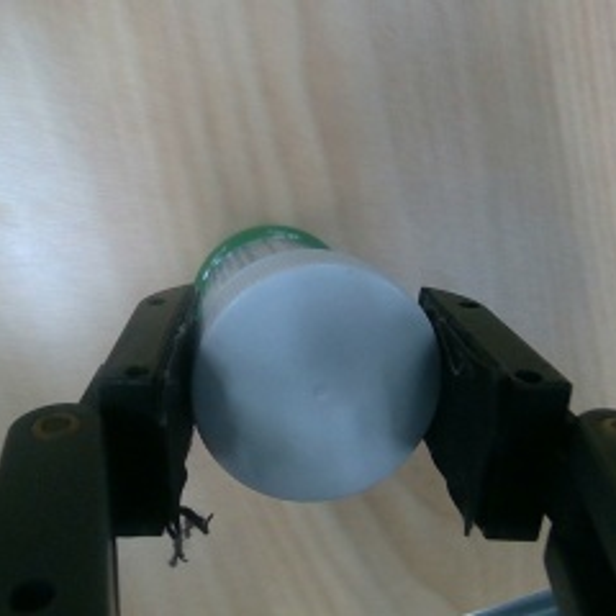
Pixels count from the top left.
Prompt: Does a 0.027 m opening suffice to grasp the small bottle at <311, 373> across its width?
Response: No.

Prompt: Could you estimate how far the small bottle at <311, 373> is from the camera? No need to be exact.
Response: 9 cm.

